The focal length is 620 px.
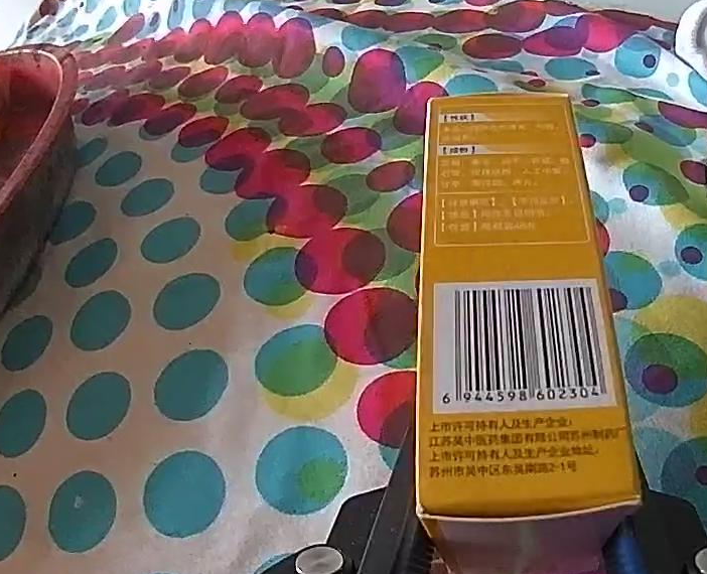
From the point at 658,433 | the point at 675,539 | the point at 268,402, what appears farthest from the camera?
the point at 268,402

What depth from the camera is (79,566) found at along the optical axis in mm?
145

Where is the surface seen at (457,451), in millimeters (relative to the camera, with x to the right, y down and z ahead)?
(13, 22, 80)

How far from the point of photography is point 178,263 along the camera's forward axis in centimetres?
21.9

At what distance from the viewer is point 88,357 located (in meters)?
0.196

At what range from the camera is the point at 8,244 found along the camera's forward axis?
0.214 meters

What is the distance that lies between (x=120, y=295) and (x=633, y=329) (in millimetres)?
172

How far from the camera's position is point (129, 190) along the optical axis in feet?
0.850

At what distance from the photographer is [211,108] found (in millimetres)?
297

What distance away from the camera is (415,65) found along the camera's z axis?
0.255m

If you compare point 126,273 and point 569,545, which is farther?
point 126,273

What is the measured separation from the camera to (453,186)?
101 millimetres

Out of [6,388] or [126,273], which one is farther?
[126,273]

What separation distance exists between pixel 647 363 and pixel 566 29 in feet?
0.683

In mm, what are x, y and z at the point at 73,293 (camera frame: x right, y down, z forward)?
(-109, 2, 221)

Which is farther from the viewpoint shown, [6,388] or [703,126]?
[703,126]

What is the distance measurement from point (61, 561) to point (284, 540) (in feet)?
0.221

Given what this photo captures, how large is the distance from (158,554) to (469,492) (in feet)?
0.338

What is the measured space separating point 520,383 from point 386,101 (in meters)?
0.206

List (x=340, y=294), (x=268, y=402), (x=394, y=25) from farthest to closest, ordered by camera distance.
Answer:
(x=394, y=25), (x=340, y=294), (x=268, y=402)

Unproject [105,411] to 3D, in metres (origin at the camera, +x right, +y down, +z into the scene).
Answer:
(-0.079, 0.037, 0.179)

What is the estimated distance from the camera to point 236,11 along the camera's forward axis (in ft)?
1.087

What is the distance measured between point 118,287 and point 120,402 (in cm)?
5.2
